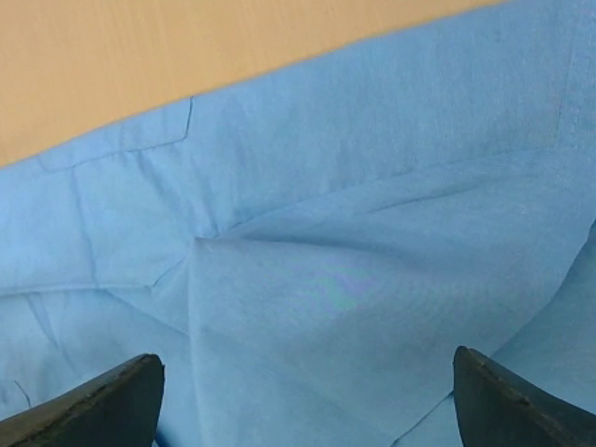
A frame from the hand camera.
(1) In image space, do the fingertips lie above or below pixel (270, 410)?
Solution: Above.
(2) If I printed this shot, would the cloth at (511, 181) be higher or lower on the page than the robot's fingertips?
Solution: Higher.
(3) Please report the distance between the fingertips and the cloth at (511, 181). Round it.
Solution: About 11 centimeters.
